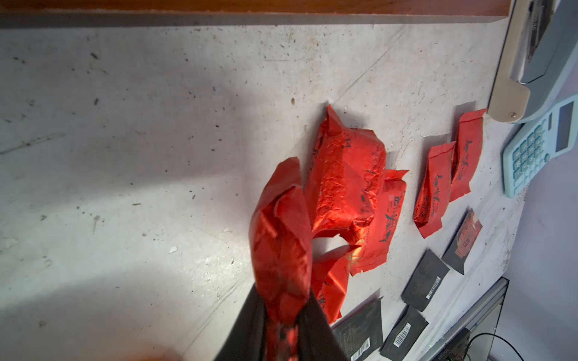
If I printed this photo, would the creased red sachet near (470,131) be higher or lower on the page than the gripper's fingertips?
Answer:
Higher
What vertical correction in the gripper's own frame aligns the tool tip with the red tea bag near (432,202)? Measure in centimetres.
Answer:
Down 4.2cm
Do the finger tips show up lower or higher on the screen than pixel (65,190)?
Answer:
Lower
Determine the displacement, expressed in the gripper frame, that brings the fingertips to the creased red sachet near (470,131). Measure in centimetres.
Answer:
Right 22.9cm, then up 2.4cm, then forward 18.3cm
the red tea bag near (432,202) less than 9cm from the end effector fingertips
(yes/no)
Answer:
No
